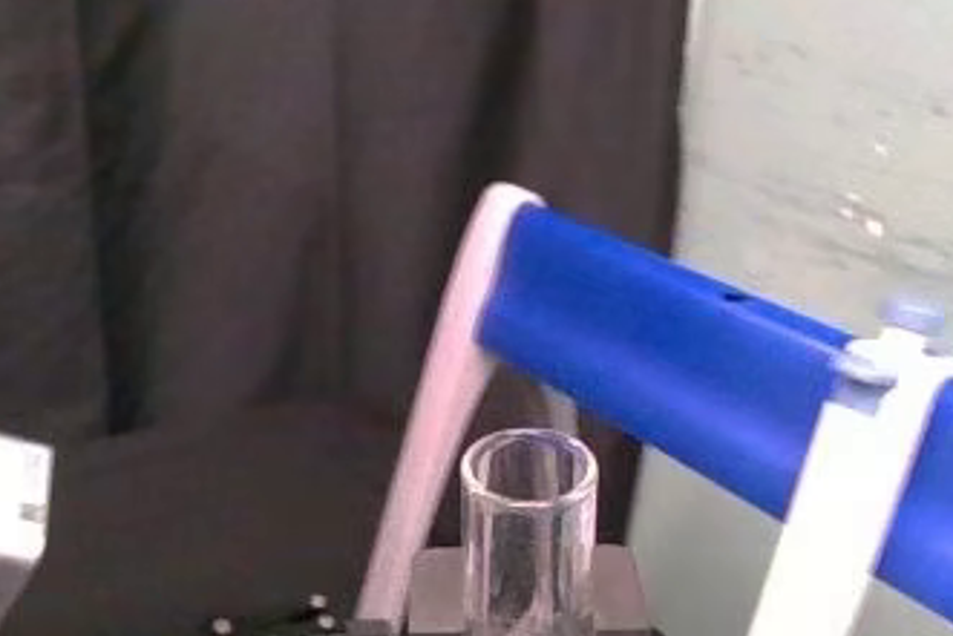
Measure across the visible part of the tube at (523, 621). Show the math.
Actual size ≈ 1.5 cm
Endpoints: (464, 621), (591, 621)
Apparent size = 591 - 464 = 127 px
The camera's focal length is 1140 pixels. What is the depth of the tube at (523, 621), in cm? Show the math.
Depth = focal length · actual size / apparent size = 1140 · 1.5 / 127 = 13.5 cm
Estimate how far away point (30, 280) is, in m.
0.781
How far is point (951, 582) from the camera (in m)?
0.349
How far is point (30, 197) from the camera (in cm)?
75.9
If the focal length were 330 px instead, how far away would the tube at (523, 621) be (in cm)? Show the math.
Depth = focal length · actual size / apparent size = 330 · 1.5 / 127 = 3.9 cm
